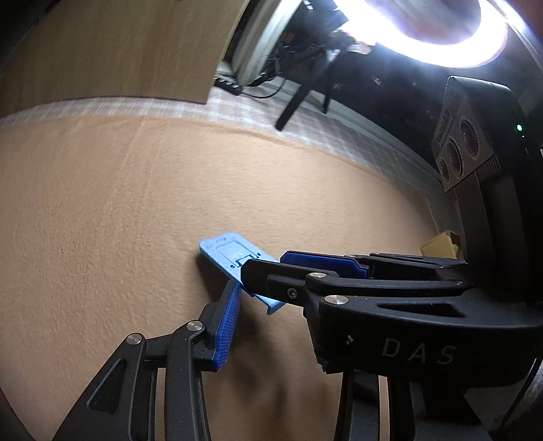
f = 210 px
Query: How much distance separates the camera from the surface at column 323, row 198?
Result: 244 millimeters.
Query: Estimate the camera's range to the surface at column 215, row 291.
Result: 147 millimeters.
Query: quick check: the surface at column 268, row 239 or the surface at column 170, row 249 closer to cam?
Result: The surface at column 170, row 249.
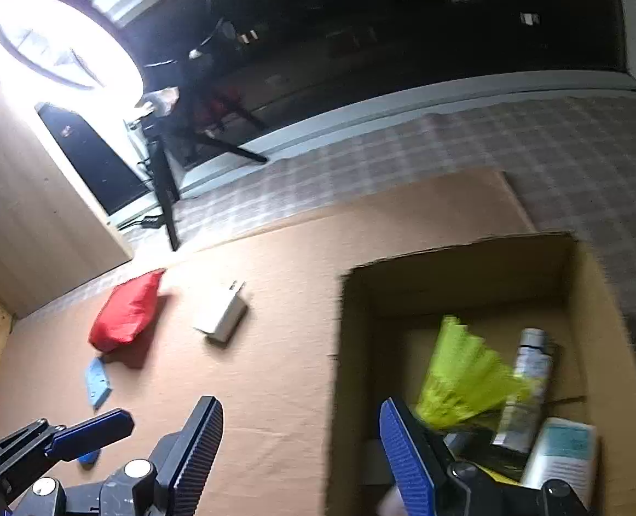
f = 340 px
Query: How much distance separates the camera from the surface at column 511, row 476?
Result: 143 millimeters.
Query: Estimate the camera's range to the surface at column 218, row 368.
Result: 288 millimeters.
Query: quick check: the surface at column 254, row 239 or the surface at column 415, row 218 closer to cam?
Result: The surface at column 415, row 218.
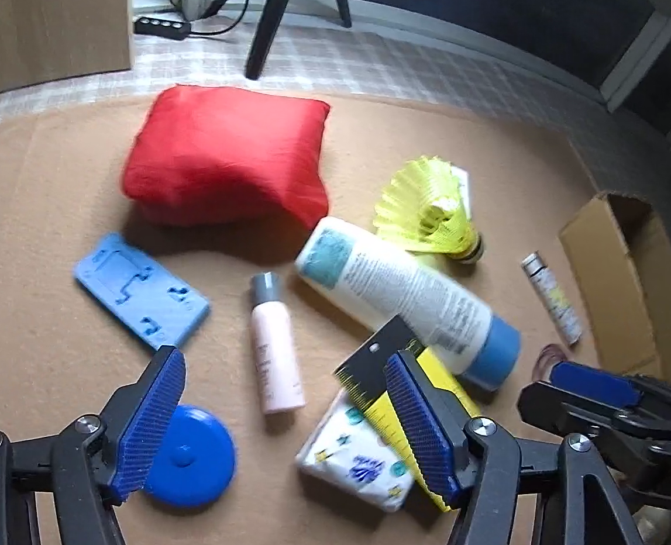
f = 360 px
Query: How much distance separates the camera from the surface at column 382, row 397?
Result: 157 millimeters.
Query: Estimate the camera's range to the surface at column 416, row 255.
Result: 216 millimeters.
Query: quick check: the surface at column 293, row 254 or the surface at column 168, row 297 closer to cam?
Result: The surface at column 168, row 297.
